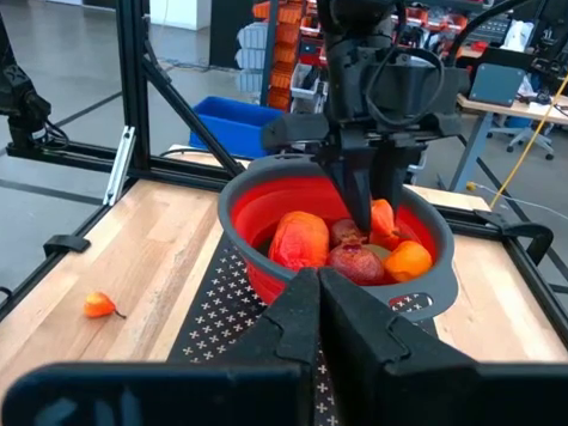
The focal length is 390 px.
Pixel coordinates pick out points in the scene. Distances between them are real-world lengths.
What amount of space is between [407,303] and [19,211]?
2.37 m

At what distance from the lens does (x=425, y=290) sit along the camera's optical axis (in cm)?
27.5

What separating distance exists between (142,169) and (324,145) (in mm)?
542

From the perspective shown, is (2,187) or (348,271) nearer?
(348,271)

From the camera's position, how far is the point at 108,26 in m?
5.25

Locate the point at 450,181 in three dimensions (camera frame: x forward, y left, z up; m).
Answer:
(3.218, -1.373, 0.261)

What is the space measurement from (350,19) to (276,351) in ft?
0.98

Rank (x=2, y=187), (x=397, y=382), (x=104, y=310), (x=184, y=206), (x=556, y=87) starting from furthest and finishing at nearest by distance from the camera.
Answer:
(x=556, y=87), (x=2, y=187), (x=184, y=206), (x=104, y=310), (x=397, y=382)

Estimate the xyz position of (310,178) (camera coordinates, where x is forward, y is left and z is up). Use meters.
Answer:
(0.417, -0.028, 0.036)

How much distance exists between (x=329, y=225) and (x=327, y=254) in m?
0.06

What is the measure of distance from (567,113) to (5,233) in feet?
10.96

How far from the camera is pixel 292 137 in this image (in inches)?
11.45

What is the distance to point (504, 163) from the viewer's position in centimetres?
381.3

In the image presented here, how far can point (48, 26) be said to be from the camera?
5.18 m

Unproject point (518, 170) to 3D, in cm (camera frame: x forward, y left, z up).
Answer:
(376.1, -226.4, 40.9)

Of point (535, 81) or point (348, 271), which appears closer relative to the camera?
point (348, 271)

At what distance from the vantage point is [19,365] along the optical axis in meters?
0.41

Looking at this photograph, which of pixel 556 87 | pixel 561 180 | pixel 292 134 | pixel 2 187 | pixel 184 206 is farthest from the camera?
pixel 561 180

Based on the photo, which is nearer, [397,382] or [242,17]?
[397,382]

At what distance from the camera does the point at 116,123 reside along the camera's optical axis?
307.6 cm

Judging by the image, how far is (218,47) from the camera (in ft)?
14.75

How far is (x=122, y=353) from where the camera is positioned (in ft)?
1.43

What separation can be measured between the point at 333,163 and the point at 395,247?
0.10 metres
